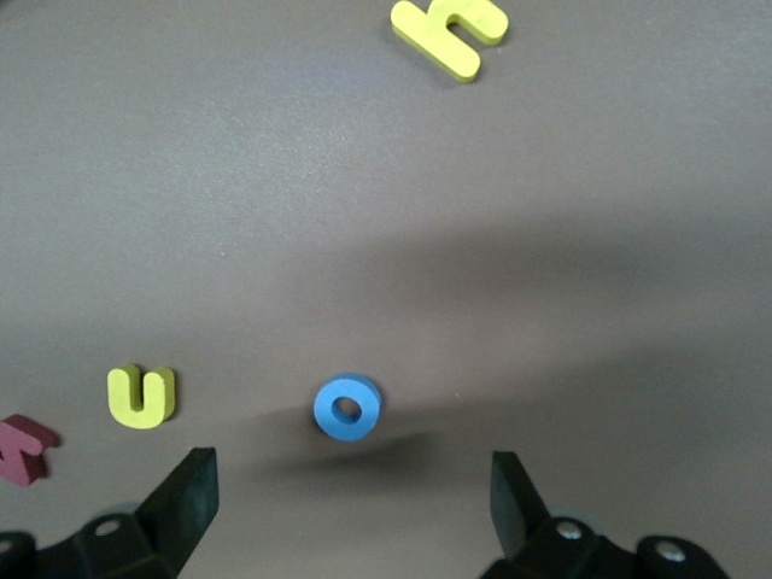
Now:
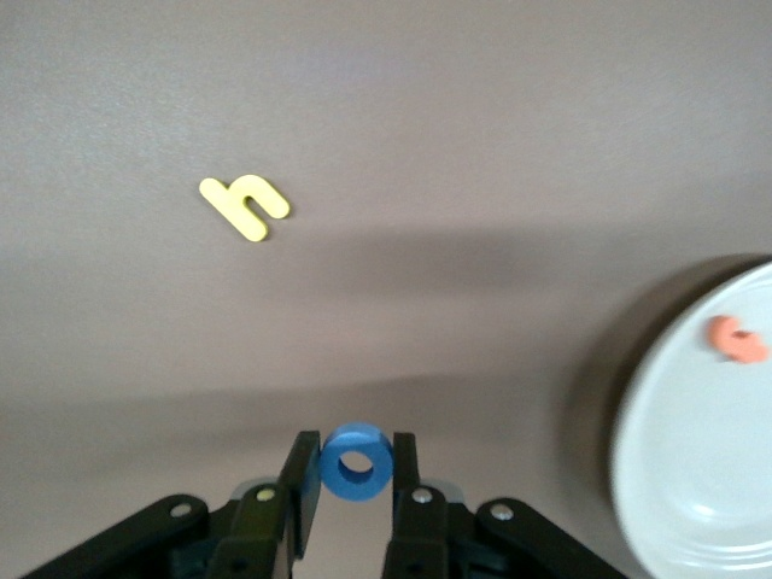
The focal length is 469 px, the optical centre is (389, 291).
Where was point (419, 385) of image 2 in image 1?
[710, 256]
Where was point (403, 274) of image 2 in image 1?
[672, 95]
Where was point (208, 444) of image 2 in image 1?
[428, 374]
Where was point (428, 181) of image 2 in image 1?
out of view
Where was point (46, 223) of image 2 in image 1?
[211, 113]
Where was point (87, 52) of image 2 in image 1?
out of view
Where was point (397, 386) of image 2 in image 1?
[678, 262]
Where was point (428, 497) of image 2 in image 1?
on the gripper
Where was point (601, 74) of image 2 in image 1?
out of view
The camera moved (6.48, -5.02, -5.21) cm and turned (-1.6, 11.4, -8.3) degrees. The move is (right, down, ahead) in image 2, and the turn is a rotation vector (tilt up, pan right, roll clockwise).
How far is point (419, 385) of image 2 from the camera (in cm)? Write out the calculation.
In image 1: (710, 256)
Lens distortion: small
Corrected for the turn = (710, 256) rotated by (1.6, -11.4, 8.3) degrees = (591, 283)
Disparity in x = 591 - 419 = 172 px
Pixels from centre = 591 - 389 = 202 px
Depth = (focal length * move right - pixels from centre * move ahead) / disparity = (469 * 6.48 - 202 * (-5.21)) / 172 = (3039.12 - (-1052.42)) / 172 = 4091.54 / 172 = 23.8 cm
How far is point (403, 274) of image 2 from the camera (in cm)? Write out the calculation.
In image 1: (672, 95)
Lens distortion: small
Corrected for the turn = (672, 95) rotated by (1.6, -11.4, 8.3) degrees = (582, 132)
Disparity in x = 582 - 403 = 179 px
Pixels from centre = 582 - 389 = 193 px
Depth = (focal length * move right - pixels from centre * move ahead) / disparity = (469 * 6.48 - 193 * (-5.21)) / 179 = (3039.12 - (-1005.53)) / 179 = 4044.65 / 179 = 22.6 cm
